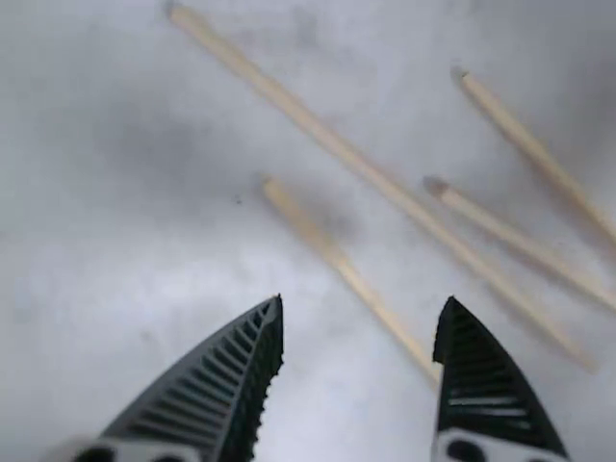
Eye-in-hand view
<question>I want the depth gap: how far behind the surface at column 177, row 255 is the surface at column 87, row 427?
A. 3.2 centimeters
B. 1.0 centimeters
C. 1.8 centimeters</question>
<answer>A.</answer>
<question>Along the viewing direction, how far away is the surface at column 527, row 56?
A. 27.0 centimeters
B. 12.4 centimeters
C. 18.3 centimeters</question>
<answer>B.</answer>
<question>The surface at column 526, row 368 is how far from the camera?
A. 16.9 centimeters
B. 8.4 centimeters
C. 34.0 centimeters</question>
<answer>A.</answer>
